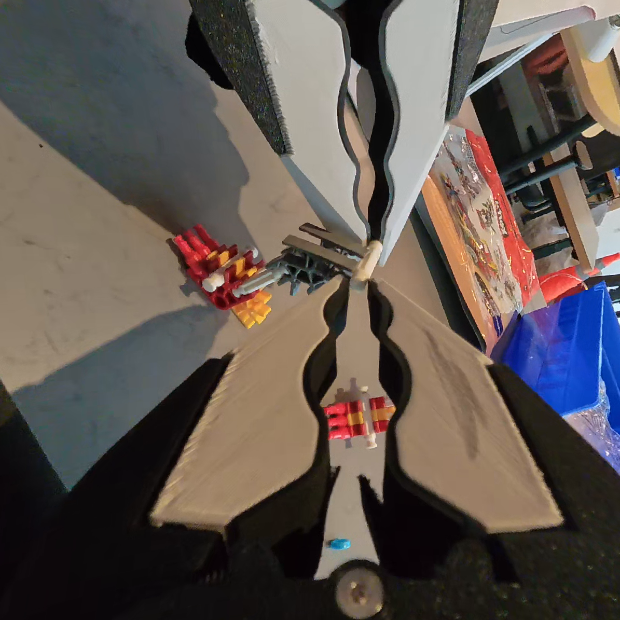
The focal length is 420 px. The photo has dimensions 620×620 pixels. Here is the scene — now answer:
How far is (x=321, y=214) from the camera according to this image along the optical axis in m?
0.160

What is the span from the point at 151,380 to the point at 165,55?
6.25 inches

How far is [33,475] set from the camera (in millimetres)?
119

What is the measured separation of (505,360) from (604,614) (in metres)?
0.414

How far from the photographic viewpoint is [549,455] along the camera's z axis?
0.068 metres

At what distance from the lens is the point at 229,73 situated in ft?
0.407

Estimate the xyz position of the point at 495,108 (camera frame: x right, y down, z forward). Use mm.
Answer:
(617, -655, 1320)

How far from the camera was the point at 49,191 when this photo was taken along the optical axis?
0.530ft

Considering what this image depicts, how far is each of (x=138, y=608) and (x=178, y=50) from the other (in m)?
0.242

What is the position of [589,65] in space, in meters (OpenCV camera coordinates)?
(0.194, -0.167, 0.270)

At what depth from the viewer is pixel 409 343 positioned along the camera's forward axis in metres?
0.100

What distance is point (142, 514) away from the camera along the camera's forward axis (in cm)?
6.7

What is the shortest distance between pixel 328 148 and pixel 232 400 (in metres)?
0.092

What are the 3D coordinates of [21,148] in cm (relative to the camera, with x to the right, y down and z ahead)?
(-9.6, -5.5, 16.0)

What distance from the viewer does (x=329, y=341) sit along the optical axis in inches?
4.06

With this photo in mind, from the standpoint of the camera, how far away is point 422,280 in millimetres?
347

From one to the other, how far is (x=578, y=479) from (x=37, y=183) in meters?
0.182
